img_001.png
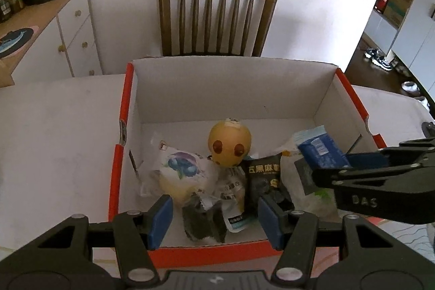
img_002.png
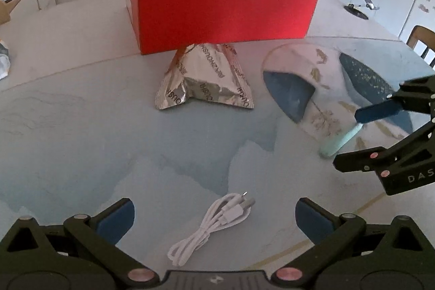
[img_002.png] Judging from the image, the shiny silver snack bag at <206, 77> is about 89 millimetres long.
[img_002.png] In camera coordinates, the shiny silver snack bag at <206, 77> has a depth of 249 millimetres.
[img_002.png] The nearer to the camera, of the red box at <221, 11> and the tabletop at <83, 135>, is the tabletop.
